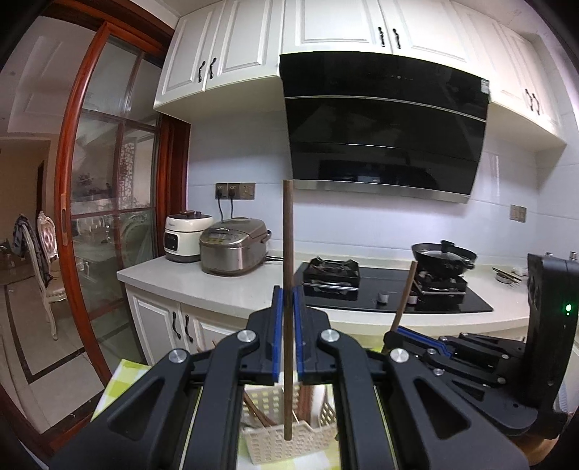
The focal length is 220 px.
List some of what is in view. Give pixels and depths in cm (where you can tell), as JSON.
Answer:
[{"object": "wok", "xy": [443, 254], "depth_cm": 71.5}, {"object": "white counter", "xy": [224, 286], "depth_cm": 79.4}, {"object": "dark wooden chopstick", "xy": [288, 253]}, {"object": "cream perforated utensil basket", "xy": [274, 448]}, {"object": "range hood", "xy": [383, 129], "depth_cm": 77.1}, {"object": "wooden sliding door", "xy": [72, 203]}]

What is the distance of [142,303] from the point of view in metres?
0.814

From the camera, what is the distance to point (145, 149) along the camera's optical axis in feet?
3.496

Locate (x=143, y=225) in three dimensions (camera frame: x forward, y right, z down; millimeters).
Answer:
(1167, -894, -78)

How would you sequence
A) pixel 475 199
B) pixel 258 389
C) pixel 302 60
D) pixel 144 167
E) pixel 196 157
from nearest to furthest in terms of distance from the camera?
1. pixel 258 389
2. pixel 302 60
3. pixel 475 199
4. pixel 144 167
5. pixel 196 157

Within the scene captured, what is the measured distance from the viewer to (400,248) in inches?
41.59

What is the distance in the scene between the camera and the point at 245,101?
0.967 m

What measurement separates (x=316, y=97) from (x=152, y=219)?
3.819 ft

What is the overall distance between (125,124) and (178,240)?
0.745 m

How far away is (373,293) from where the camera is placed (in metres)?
0.730

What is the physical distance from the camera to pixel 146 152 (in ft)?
3.532

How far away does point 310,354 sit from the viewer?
0.231 ft

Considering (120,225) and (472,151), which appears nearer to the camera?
(472,151)

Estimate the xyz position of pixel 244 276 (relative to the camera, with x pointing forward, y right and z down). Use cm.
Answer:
(89.9, -18.5, 15.8)

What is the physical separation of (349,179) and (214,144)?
0.832 metres

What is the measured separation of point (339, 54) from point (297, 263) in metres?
0.961

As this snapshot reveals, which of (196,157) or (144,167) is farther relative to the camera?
(196,157)

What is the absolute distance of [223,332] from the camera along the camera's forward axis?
708 mm
